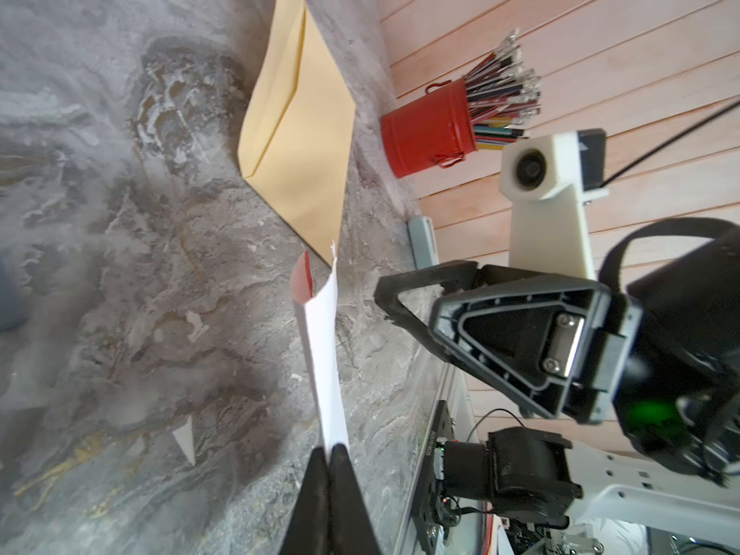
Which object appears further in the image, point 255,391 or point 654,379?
point 654,379

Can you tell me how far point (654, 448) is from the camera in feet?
0.774

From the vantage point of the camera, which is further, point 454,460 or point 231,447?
point 454,460

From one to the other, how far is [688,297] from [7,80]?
0.336 metres

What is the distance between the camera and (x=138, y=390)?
0.115 meters

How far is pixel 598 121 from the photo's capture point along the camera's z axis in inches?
21.47

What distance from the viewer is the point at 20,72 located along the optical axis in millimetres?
96

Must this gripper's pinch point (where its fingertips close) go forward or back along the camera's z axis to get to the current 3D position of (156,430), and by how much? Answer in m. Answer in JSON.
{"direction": "forward", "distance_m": 0.024}

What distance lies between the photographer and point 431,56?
582 millimetres

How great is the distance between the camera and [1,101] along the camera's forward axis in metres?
0.090

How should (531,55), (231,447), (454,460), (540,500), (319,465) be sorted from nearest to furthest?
(319,465), (231,447), (540,500), (454,460), (531,55)

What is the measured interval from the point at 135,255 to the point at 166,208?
1.08 inches

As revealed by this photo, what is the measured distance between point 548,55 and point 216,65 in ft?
1.818

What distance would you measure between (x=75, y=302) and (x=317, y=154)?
0.213m

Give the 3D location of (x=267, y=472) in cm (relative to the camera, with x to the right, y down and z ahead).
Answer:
(-5.9, 10.3, 16.8)

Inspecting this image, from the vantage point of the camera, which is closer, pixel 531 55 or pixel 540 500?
pixel 540 500

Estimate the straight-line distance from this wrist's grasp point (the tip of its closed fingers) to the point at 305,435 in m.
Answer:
0.123

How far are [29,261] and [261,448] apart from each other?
0.133 meters

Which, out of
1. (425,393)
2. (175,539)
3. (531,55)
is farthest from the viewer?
(531,55)

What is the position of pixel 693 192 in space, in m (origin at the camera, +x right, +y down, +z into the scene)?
(0.482, -0.120, 0.537)

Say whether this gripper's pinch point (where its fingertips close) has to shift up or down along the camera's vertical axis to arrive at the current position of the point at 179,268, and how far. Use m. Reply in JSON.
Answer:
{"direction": "up", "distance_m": 0.056}

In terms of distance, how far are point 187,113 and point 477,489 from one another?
45.8 cm

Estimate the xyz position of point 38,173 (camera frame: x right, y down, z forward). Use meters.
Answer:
(-0.116, -0.034, 0.096)

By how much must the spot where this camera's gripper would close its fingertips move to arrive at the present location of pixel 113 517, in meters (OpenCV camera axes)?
(-0.081, 0.029, 0.007)

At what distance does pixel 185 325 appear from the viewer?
5.40 inches

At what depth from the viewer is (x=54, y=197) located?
9.9 centimetres

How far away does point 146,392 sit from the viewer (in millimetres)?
117
